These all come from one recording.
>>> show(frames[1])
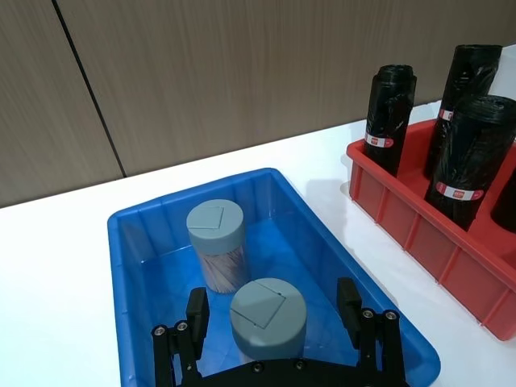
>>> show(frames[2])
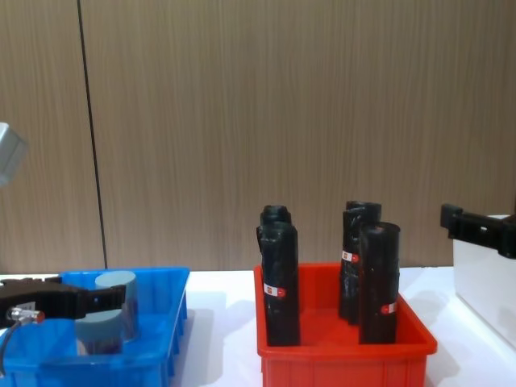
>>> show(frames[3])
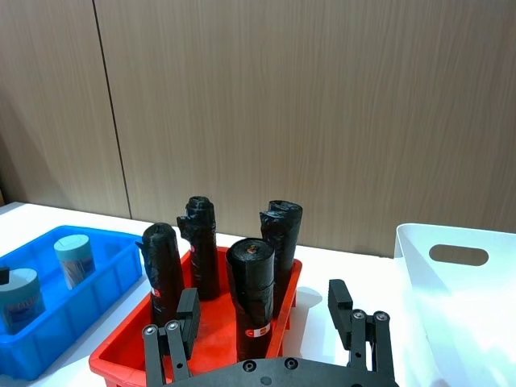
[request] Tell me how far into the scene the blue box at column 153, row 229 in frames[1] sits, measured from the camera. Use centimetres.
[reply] 32.5 cm.
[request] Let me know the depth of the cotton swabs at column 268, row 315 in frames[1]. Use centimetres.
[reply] 19.6 cm.
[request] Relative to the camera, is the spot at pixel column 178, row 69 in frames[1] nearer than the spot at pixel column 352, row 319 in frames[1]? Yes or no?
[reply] No.
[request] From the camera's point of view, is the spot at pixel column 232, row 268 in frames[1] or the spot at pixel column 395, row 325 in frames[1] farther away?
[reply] The spot at pixel column 232, row 268 in frames[1].
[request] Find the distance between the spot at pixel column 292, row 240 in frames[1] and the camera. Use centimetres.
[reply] 33.7 cm.
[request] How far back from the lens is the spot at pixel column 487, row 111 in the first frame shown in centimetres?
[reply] 22.5 cm.
